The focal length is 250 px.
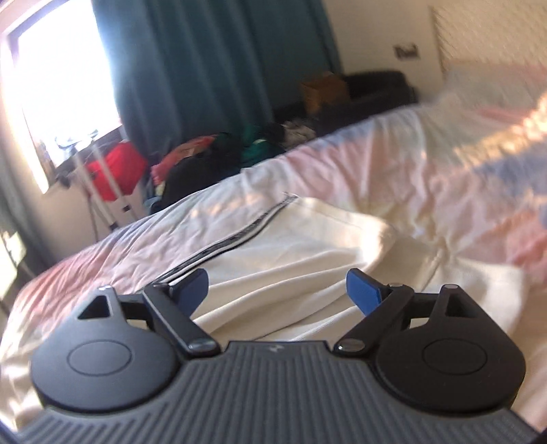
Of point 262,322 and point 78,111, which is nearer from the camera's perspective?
point 262,322

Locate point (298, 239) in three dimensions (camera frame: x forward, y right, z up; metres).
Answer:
(0.388, 0.028, -0.039)

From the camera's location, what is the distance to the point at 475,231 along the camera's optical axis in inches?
10.73

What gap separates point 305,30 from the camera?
144.5 centimetres

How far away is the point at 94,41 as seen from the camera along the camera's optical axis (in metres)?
1.043

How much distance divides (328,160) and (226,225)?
275mm

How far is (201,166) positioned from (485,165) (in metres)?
1.033

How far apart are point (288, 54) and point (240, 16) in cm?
42.8

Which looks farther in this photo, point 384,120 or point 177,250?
point 384,120

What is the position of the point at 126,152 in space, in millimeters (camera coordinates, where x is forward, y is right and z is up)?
(1124, -798, 319)

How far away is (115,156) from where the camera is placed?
3.597 feet

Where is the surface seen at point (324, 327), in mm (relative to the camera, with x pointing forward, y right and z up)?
(235, 45, -113)

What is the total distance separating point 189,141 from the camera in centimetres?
138.9

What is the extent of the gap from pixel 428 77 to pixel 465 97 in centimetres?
54.6

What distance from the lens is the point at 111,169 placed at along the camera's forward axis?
1.105m

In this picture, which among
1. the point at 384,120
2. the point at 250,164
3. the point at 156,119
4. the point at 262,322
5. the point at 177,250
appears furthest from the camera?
the point at 156,119

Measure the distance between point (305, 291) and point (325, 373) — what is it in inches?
10.10

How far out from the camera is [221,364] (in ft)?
0.164

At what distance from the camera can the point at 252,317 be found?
282mm

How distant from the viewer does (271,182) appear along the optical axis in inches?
22.42

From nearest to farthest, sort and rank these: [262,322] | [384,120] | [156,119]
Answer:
[262,322]
[384,120]
[156,119]

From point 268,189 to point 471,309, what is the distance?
498 millimetres
